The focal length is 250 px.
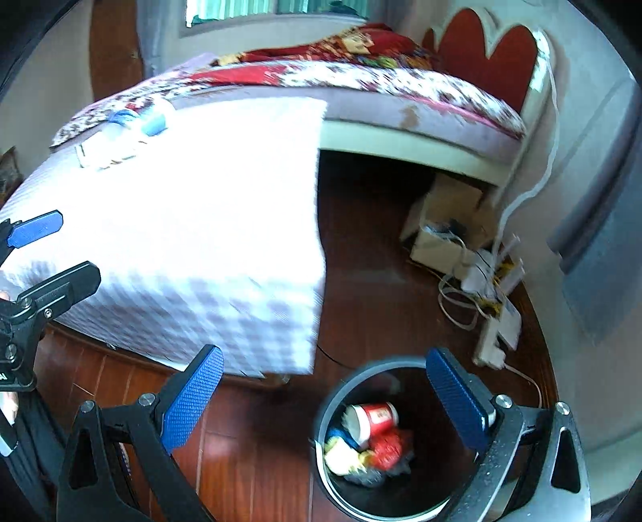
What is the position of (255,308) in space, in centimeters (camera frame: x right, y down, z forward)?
(-5.0, 2.3, 17.6)

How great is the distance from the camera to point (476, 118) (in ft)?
1.715

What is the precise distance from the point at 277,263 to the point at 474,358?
622 mm

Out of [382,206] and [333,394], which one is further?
[382,206]

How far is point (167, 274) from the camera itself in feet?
0.490

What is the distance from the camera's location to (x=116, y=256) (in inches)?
5.69

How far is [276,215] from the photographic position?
0.578 ft

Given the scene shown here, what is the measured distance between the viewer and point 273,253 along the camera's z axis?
151mm

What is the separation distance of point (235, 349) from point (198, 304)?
0.290 ft

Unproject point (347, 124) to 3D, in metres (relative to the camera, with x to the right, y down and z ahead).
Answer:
(0.067, -0.421, 0.591)

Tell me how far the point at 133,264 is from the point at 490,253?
1006 millimetres

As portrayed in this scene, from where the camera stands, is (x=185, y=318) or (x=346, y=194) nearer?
(x=185, y=318)

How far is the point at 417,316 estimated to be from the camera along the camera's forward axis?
2.088 ft

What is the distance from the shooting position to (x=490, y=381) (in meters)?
0.510

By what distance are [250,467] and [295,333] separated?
0.399m

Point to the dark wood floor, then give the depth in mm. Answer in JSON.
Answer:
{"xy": [249, 449], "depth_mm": 401}

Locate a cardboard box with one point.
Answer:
(445, 233)

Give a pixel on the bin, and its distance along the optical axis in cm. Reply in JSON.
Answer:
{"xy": [384, 449], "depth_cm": 34.3}

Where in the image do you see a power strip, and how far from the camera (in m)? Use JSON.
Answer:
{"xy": [494, 323], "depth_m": 0.552}

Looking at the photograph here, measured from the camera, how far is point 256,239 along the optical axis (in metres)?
0.155

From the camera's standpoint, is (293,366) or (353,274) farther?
(353,274)
